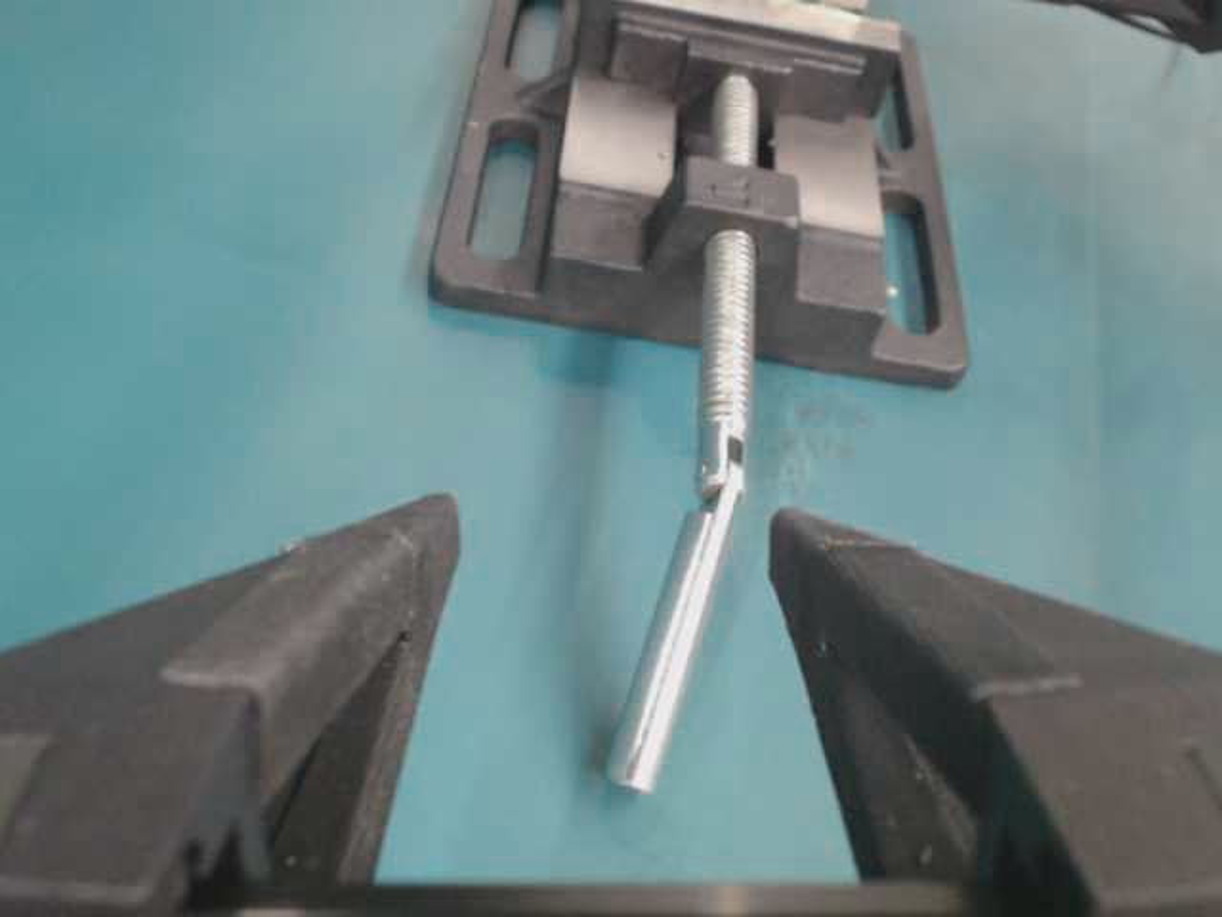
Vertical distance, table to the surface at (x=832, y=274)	2.6 centimeters
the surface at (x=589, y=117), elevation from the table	2.6 centimeters
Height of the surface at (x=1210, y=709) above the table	18.8 centimeters
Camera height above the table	24.4 centimeters
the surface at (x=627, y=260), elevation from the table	2.4 centimeters
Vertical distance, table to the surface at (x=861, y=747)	14.9 centimeters
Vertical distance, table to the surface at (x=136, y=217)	0.0 centimeters
